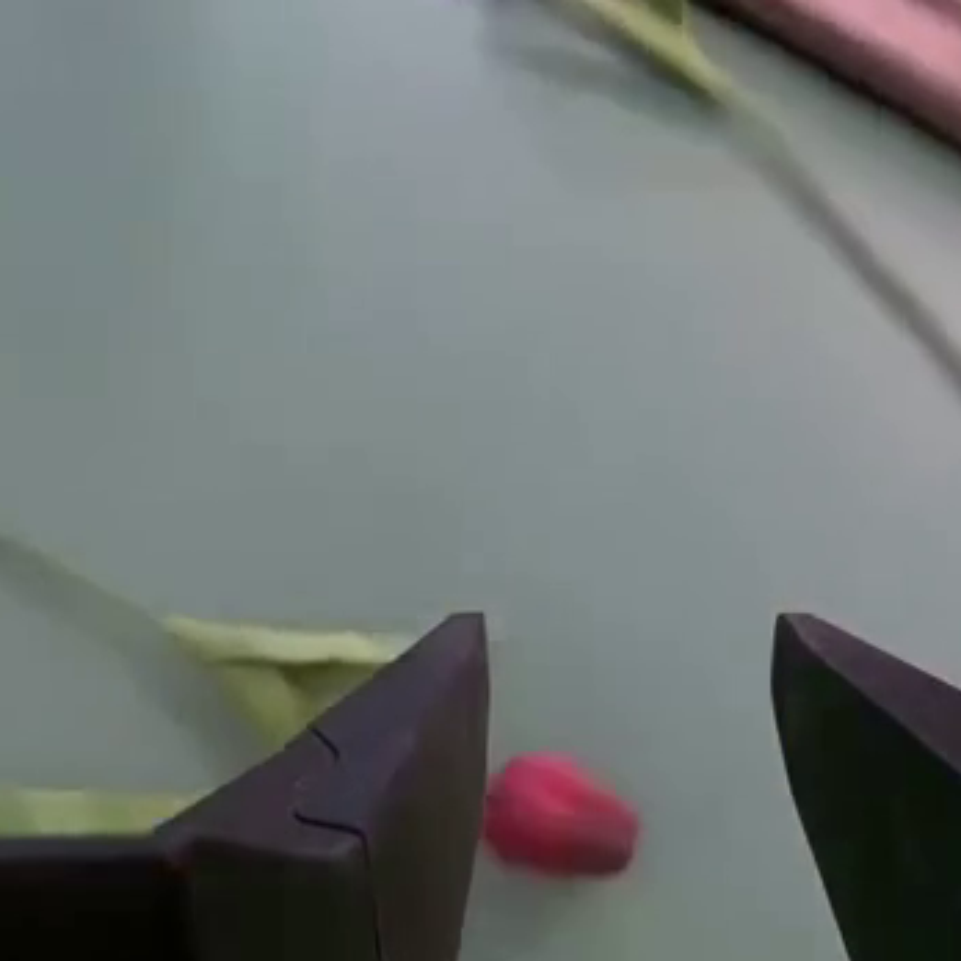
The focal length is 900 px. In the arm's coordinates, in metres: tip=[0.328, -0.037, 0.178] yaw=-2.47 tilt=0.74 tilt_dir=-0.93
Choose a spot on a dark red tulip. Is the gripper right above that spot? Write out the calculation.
Dark red tulip: at (556, 813)
Going straight down, the gripper lands at: (586, 774)
Gap right in the image ~ -0.009 m
Gap up in the image ~ -0.011 m
Image right, in the arm's axes = (cos(yaw), sin(yaw)) = (cos(-2.47), sin(-2.47)) = (-0.783, -0.622)
Image up, in the arm's axes = (-sin(yaw), cos(yaw)) = (0.622, -0.783)
Move = gap right * image right + gap up * image up = -0.009 * (-0.783, -0.622) + (-0.011) * (0.622, -0.783) = (0.000, 0.014) m
Goal = tip + move = (0.328, -0.037) + (0.000, 0.014) = (0.328, -0.023) m
Length of the move = sqrt(0.000**2 + 0.014**2) = 0.014 m
Lined up (within 0.02 m)? 0.014 < 0.02, so yes
